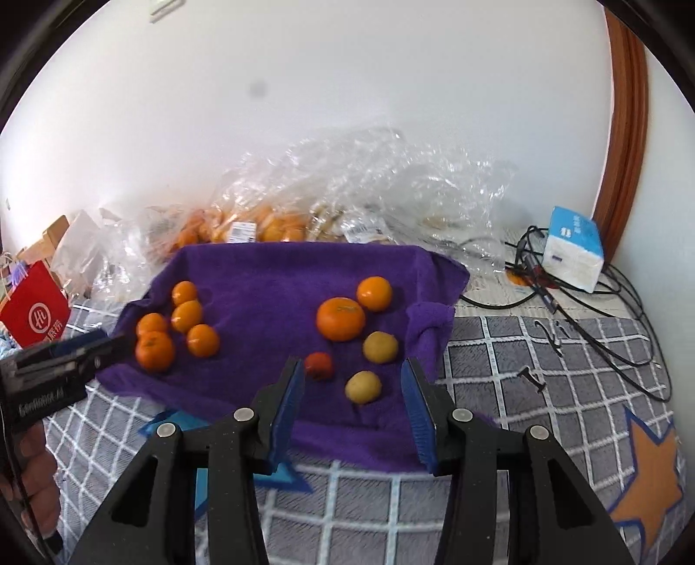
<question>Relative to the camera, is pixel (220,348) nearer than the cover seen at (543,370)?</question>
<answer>No</answer>
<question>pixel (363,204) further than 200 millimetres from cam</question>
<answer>Yes</answer>
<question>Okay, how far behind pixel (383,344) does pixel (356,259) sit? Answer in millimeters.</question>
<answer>85</answer>
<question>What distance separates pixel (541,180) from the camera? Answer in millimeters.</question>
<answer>335</answer>
